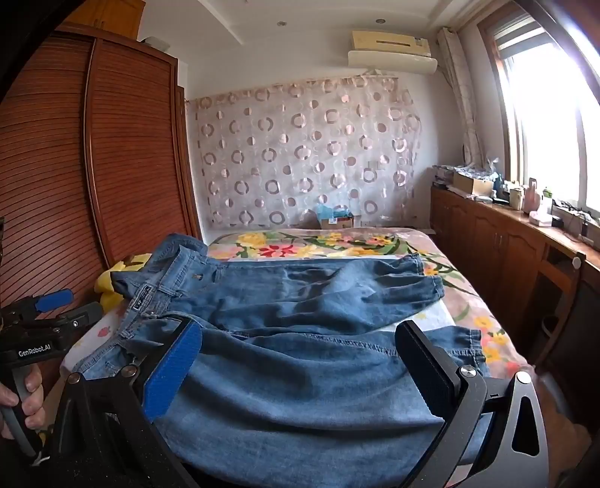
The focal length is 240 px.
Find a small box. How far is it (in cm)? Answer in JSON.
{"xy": [336, 221], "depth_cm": 195.9}
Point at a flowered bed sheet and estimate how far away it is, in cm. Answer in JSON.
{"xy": [375, 246], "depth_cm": 118.5}
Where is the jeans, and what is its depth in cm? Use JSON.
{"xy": [294, 393], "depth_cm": 17.9}
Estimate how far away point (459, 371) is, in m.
0.07
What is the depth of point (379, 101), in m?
1.62
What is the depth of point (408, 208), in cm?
189.8
